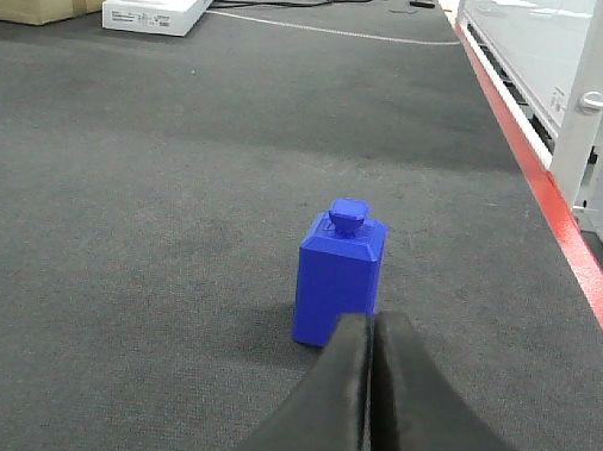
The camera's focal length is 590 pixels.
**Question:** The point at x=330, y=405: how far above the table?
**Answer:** 0.176m.

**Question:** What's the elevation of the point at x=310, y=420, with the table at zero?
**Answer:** 0.178m.

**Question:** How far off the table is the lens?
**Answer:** 0.241m.

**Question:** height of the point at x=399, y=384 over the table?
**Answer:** 0.176m.

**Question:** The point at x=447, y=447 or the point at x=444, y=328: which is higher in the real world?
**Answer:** The point at x=447, y=447.

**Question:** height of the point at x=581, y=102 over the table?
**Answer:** 0.086m.

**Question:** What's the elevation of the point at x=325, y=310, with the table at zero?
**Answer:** 0.031m.

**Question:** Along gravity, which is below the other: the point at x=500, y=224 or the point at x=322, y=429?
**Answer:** The point at x=500, y=224.

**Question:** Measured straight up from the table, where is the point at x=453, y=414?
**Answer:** 0.178m.

